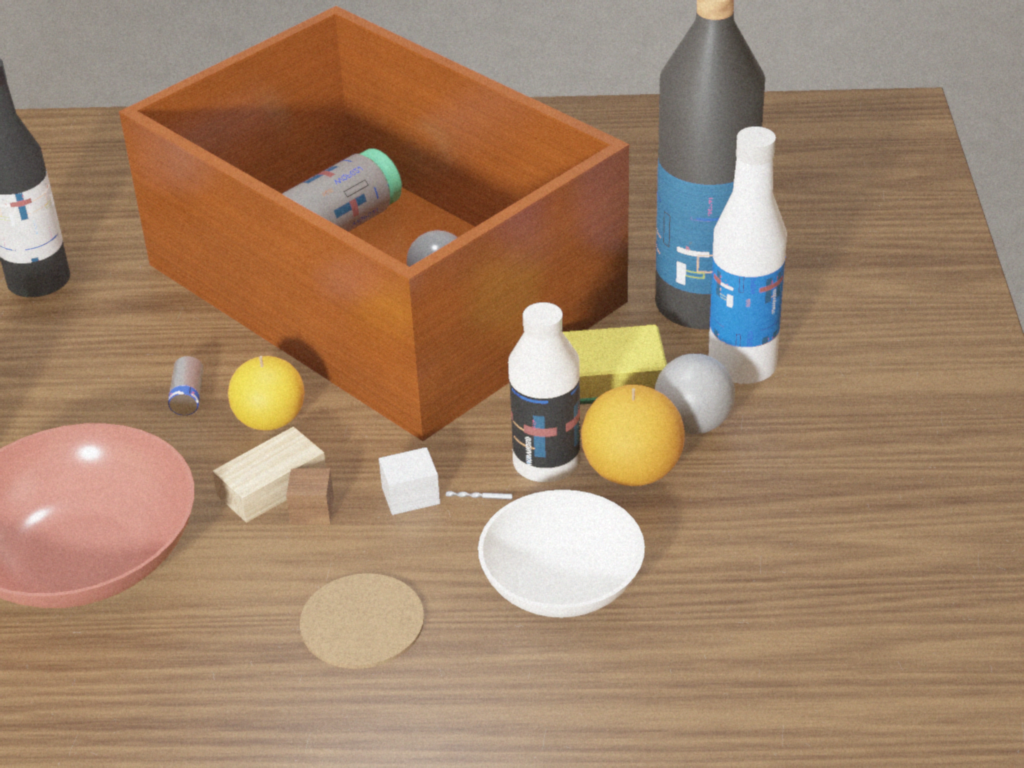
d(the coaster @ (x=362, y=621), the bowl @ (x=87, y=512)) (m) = 0.26
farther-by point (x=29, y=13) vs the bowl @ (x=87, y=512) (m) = 2.34
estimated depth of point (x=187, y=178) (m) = 1.60
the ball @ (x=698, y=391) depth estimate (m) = 1.48
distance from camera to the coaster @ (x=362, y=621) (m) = 1.37
